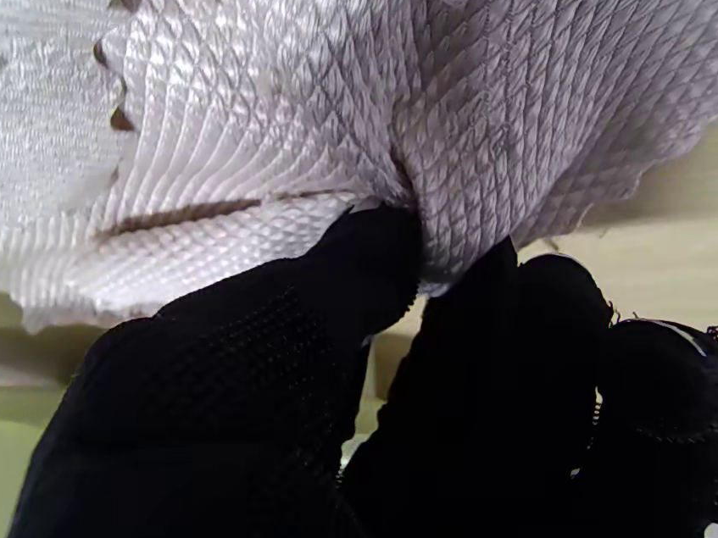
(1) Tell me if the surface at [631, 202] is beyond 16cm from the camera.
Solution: Nope
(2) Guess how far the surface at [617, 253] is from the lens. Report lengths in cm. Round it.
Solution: 15cm
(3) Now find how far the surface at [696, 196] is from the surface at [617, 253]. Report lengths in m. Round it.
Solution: 0.03m
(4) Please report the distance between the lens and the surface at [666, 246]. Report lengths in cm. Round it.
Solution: 15cm
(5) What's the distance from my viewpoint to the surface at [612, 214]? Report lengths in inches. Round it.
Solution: 5in
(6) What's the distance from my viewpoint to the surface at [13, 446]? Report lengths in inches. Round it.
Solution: 8in
